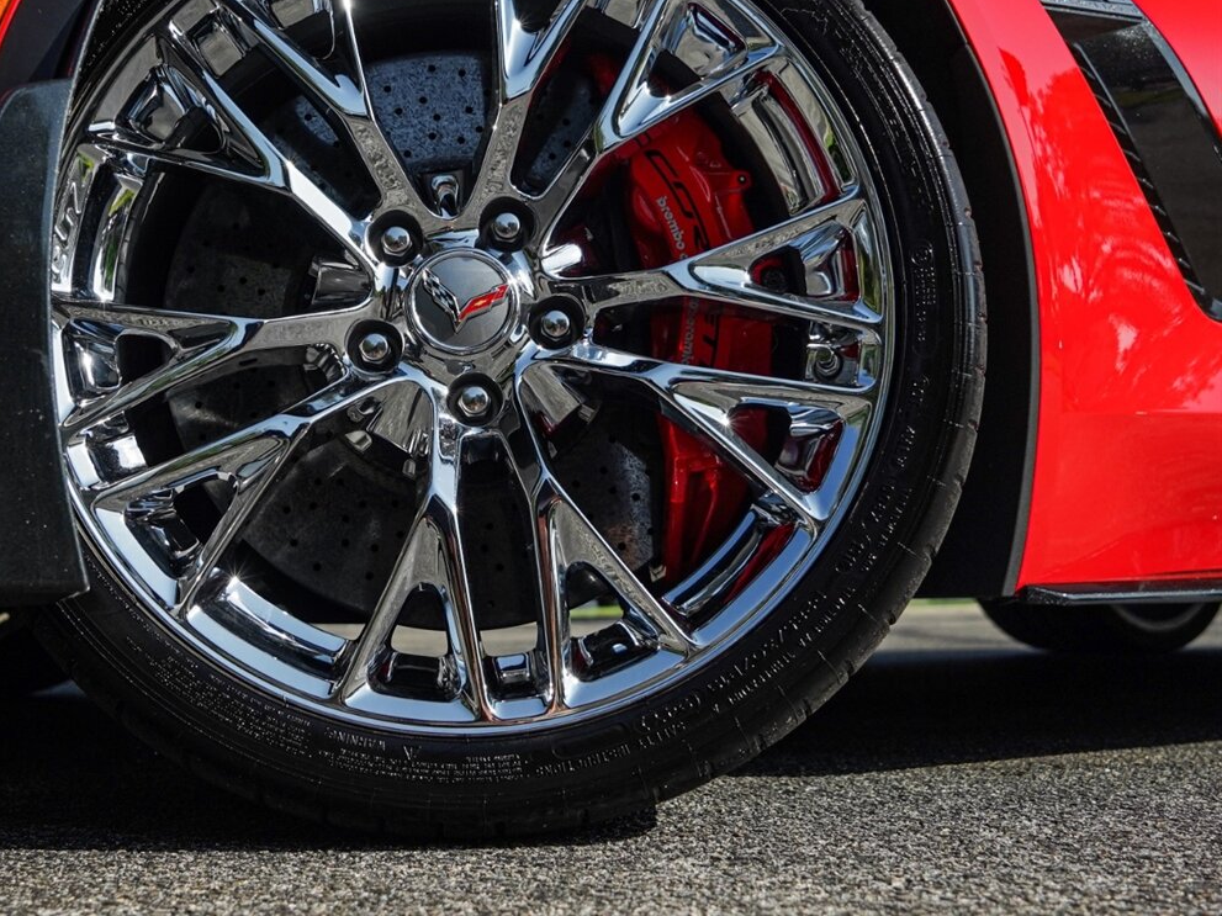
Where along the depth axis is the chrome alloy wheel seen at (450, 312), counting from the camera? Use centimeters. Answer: 108.4 centimeters
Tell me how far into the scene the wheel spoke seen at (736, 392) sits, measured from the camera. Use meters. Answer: 1.116 meters
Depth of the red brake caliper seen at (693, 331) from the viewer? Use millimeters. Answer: 1174 millimeters
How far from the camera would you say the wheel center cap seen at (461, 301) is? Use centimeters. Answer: 108.4 centimeters
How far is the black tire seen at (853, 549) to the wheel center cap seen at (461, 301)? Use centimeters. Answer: 28.7 centimeters
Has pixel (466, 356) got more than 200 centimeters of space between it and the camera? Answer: no
